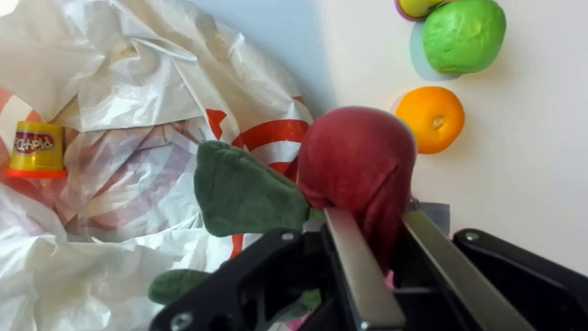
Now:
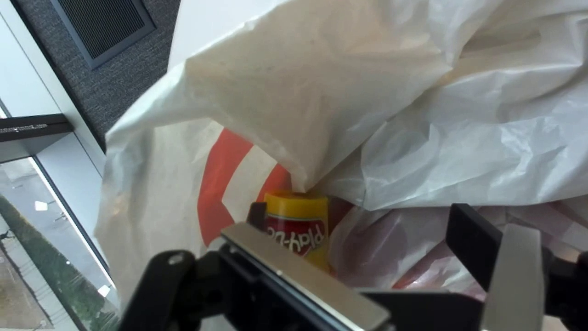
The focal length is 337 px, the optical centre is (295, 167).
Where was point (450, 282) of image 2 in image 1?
[142, 179]
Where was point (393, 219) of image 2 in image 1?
[104, 140]
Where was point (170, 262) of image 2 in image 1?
on the gripper
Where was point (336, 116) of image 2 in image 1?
[54, 77]
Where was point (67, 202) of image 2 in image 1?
out of view
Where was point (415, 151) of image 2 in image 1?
[103, 100]
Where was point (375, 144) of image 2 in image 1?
[83, 95]
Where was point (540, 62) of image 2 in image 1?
[138, 57]
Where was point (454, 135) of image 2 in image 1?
[120, 92]
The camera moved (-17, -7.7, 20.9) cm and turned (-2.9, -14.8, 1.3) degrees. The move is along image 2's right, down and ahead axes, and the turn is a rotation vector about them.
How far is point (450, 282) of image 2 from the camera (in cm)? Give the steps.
In image 1: (142, 179)
Lens distortion: small
Corrected for the turn = (142, 179) rotated by (2.9, 14.8, -1.3) degrees = (238, 164)
Parallax in x = 238 − 450 = -212 px
Pixels from centre = 238 − 295 = -57 px
Depth = (focal length × move right − pixels from centre × move ahead) ÷ parallax = (337 × (-17) − (-57) × 20.9) ÷ (-212) = (-5729 − (-1191.3)) ÷ (-212) = -4537.7 ÷ (-212) = 21.4 cm
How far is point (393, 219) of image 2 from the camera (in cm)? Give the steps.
In image 1: (104, 140)
Lens distortion: small
Corrected for the turn = (104, 140) rotated by (2.9, 14.8, -1.3) degrees = (205, 129)
Parallax in x = 205 − 393 = -188 px
Pixels from centre = 205 − 295 = -90 px
Depth = (focal length × move right − pixels from centre × move ahead) ÷ parallax = (337 × (-17) − (-90) × 20.9) ÷ (-188) = (-5729 − (-1881)) ÷ (-188) = -3848 ÷ (-188) = 20.5 cm
